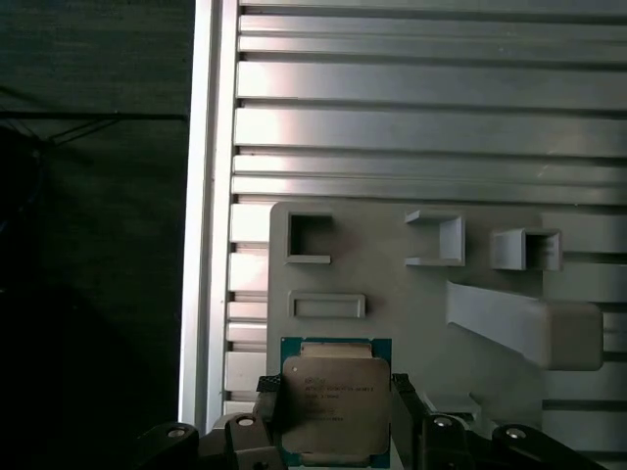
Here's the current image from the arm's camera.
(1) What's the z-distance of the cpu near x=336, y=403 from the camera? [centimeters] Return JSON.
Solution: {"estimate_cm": 15.2}
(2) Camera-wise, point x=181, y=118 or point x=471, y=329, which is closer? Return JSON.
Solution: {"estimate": "point x=471, y=329"}
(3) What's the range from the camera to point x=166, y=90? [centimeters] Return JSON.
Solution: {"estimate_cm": 119.2}
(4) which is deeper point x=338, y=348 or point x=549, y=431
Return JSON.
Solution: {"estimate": "point x=549, y=431"}
